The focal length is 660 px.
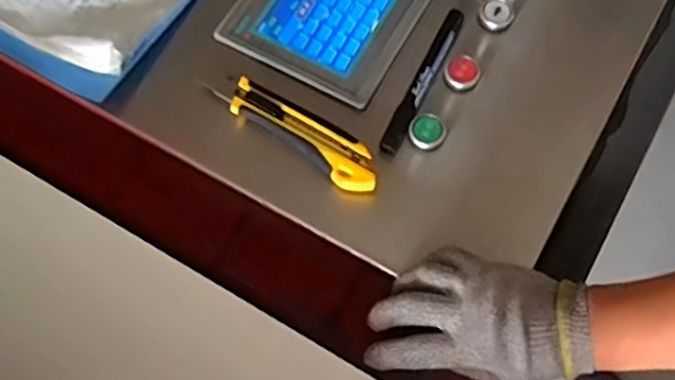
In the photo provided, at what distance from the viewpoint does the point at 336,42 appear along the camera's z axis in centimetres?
55.6

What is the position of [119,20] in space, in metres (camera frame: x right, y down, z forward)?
(-0.181, -0.141, 0.554)

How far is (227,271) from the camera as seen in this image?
0.50m

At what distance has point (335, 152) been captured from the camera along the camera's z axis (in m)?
0.50

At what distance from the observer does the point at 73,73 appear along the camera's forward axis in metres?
0.54

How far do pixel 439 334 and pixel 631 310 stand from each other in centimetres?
12.2

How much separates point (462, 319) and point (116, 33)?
0.35 metres

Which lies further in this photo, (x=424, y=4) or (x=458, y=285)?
(x=424, y=4)

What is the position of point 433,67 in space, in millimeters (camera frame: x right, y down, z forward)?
(77, -98, 525)

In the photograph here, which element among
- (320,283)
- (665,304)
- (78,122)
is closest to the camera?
(665,304)

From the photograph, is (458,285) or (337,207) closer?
(458,285)

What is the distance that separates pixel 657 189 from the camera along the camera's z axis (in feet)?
4.34

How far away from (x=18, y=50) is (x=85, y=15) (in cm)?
6.2

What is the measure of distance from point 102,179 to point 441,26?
0.30 m

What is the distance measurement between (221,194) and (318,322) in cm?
12.6

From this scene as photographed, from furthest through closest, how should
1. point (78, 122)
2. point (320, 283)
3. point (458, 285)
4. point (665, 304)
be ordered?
point (78, 122) → point (320, 283) → point (458, 285) → point (665, 304)

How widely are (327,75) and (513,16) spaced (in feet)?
0.54

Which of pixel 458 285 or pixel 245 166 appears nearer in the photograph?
pixel 458 285

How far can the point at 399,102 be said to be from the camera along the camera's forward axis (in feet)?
1.74

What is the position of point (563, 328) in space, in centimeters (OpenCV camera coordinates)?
(15.1, 9.2, 43.3)

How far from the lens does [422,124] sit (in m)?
0.52

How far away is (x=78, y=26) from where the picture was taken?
0.55 metres

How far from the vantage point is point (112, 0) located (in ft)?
1.88
